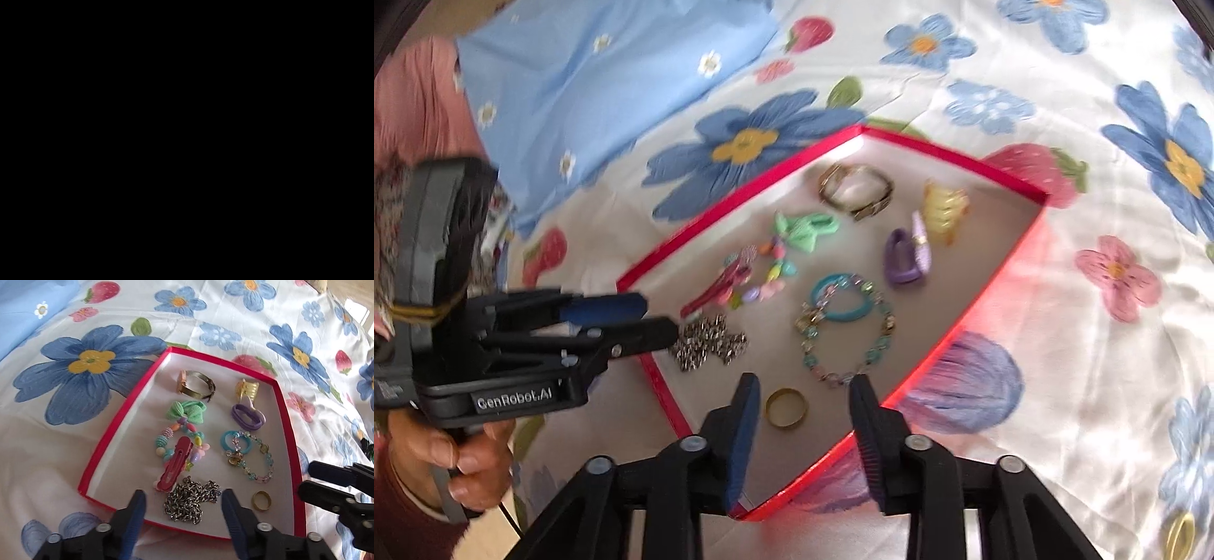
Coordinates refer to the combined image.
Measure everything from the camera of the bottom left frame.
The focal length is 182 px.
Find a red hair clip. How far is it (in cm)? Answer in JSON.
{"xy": [175, 468], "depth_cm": 18.2}
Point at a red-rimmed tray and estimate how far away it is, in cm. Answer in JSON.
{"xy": [120, 418], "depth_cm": 19.9}
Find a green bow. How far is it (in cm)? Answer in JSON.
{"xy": [187, 412], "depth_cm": 23.6}
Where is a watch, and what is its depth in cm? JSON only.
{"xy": [195, 386], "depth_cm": 28.6}
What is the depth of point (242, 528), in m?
0.08
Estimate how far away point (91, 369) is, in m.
0.26
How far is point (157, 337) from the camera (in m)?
0.35
